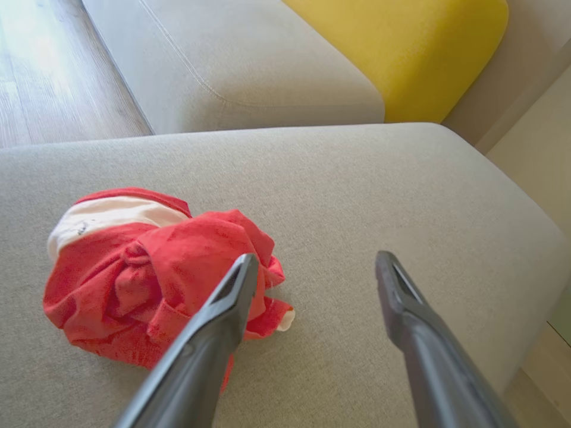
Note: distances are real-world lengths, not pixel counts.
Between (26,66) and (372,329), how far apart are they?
1.289 meters

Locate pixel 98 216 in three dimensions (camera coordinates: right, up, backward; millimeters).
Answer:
(-127, -2, -213)

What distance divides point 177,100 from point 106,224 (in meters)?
0.535

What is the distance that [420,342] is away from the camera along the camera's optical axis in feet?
0.229

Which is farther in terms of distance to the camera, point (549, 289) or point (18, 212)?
point (549, 289)

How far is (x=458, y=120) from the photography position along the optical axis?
97.2 centimetres

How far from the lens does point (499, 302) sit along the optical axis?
1.273ft

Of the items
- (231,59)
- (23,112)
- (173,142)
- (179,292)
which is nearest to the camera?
(179,292)

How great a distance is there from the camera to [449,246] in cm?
42.7

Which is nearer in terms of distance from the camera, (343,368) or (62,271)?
(62,271)

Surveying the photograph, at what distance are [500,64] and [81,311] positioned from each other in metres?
1.132

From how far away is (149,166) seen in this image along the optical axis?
370mm

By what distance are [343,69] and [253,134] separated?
0.478 metres

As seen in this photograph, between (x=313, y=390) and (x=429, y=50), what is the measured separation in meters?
0.831

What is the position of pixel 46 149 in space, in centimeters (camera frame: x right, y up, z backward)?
(-27.6, 7.5, -36.4)

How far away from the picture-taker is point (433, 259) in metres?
0.398

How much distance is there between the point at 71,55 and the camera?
1094mm

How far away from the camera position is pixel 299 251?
33.9 cm

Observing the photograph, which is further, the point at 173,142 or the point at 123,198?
the point at 173,142

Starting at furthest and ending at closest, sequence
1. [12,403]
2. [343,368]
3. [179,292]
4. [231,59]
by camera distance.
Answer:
[231,59] → [343,368] → [12,403] → [179,292]

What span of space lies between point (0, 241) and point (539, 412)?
1.149 meters

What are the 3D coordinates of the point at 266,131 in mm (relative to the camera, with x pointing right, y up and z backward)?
(-30, 135, -493)

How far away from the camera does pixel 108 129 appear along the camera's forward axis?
0.922 meters
